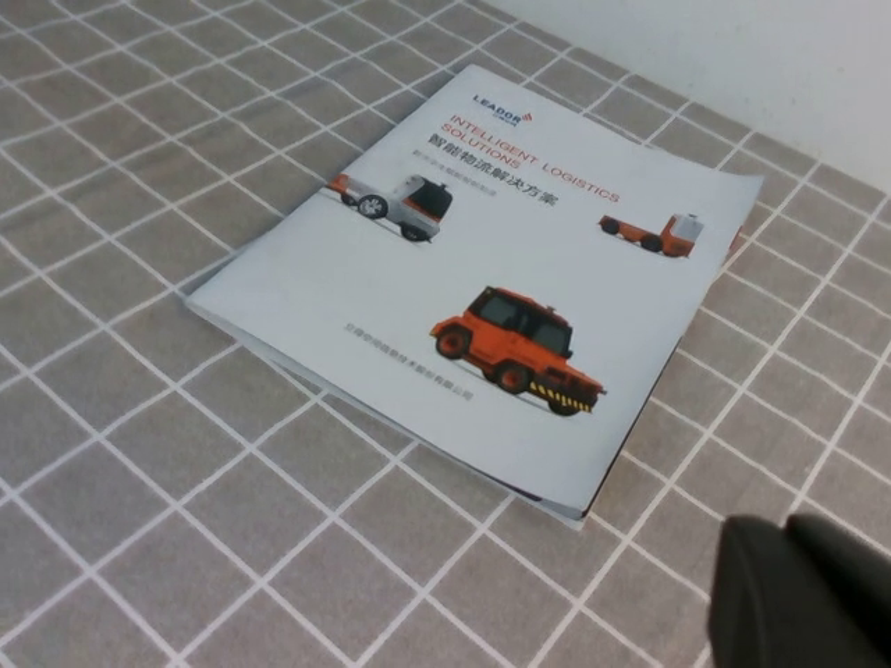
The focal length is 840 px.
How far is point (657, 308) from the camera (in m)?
0.46
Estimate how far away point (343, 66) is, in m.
0.57
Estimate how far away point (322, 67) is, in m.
0.57
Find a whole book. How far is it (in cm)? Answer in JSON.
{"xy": [487, 279], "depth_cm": 45.4}
